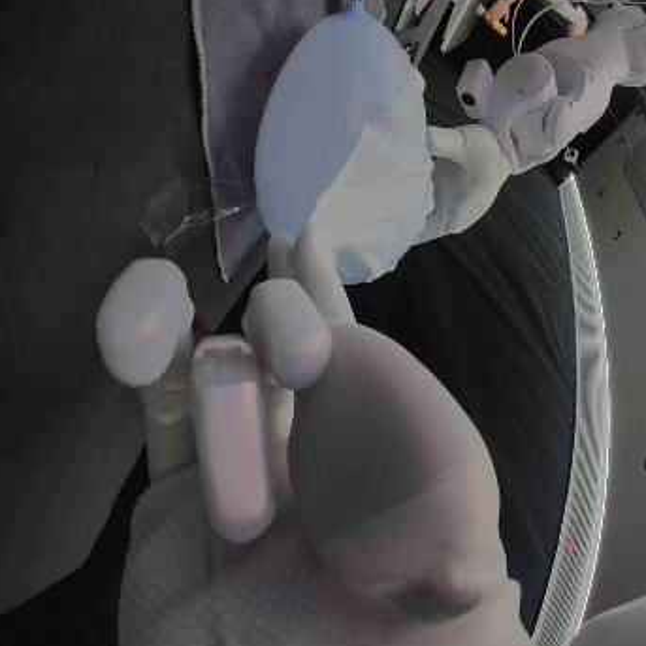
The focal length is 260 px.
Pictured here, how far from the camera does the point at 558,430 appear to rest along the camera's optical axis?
0.957 metres

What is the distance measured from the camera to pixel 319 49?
13.0 centimetres

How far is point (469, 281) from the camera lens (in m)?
1.067

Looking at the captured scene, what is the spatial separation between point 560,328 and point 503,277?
571mm

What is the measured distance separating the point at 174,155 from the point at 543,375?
158.0 cm

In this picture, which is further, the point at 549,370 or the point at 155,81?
the point at 549,370

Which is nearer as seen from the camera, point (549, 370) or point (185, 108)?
point (185, 108)

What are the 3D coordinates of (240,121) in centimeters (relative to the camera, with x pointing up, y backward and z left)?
(13.3, -18.0, 7.1)

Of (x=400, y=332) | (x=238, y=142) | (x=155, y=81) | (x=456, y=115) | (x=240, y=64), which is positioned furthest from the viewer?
(x=456, y=115)

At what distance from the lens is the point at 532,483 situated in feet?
2.789

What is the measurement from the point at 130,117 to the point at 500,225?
1.698 meters

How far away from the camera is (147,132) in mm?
119

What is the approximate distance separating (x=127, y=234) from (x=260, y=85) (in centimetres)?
14.1

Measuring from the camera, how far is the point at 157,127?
0.401ft

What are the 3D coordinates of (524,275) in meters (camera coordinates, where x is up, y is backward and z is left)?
(0.216, -1.197, -1.182)

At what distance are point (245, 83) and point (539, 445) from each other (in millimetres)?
1484

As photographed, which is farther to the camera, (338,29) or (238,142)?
(238,142)

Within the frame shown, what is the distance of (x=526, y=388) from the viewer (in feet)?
3.210

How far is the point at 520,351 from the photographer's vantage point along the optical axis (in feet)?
3.385

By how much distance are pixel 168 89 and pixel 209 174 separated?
74 mm

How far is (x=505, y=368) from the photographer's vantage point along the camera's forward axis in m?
0.982

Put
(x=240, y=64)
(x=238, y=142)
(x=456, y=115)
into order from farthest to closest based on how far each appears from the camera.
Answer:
(x=456, y=115), (x=238, y=142), (x=240, y=64)

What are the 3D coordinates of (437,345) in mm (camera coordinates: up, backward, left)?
(-73, -934, -449)
